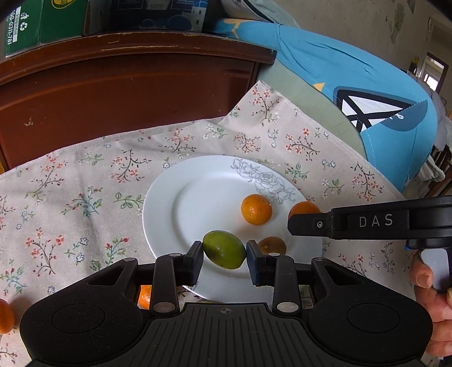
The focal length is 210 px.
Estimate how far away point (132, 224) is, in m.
0.204
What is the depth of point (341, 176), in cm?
27.9
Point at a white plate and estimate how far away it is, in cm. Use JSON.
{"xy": [197, 198], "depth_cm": 24.4}
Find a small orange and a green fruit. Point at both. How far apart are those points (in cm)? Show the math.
Small orange: pixel (256, 208), depth ≈ 22.2 cm
Green fruit: pixel (223, 249), depth ≈ 13.7 cm
Gap across the image ≈ 4.0 cm
Depth gap = 22.2 - 13.7 = 8.5 cm
Straight-line distance = √(gap across the image² + depth gap²) = √(4.0² + 8.5²) = 9.4 cm
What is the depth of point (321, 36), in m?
0.239
